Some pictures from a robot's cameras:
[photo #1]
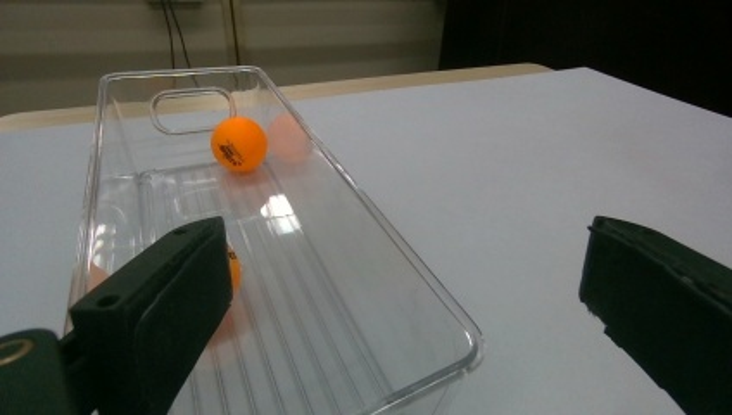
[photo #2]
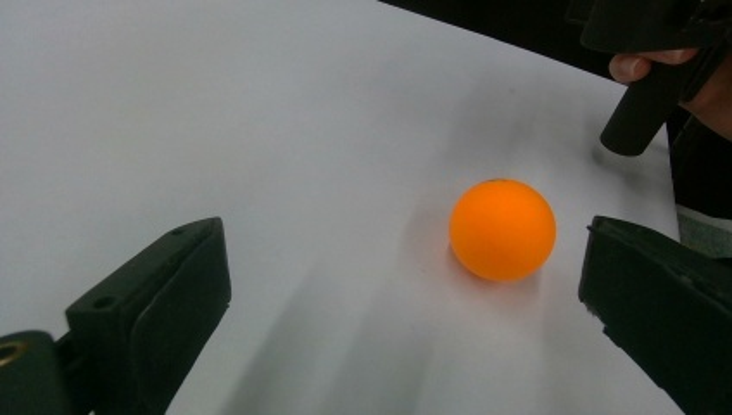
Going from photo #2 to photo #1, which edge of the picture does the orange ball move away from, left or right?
right

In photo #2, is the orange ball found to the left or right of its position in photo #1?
right

